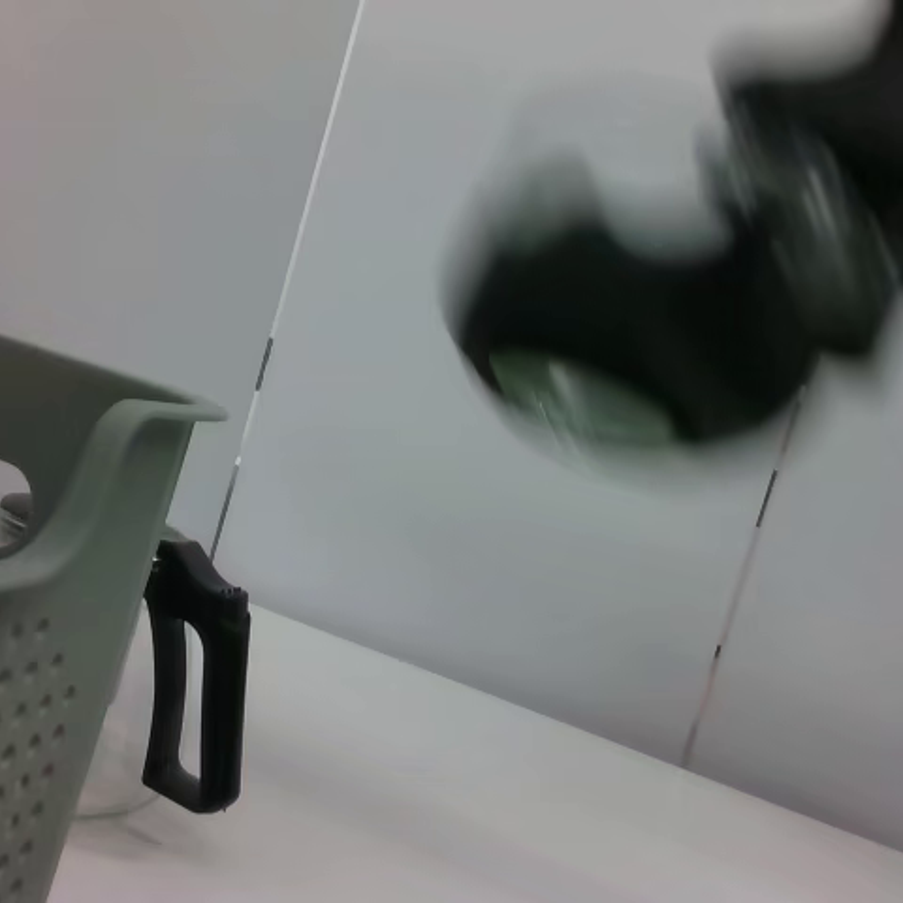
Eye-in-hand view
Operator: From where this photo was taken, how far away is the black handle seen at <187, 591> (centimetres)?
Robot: 46.4
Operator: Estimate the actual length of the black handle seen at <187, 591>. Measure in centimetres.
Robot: 10.9
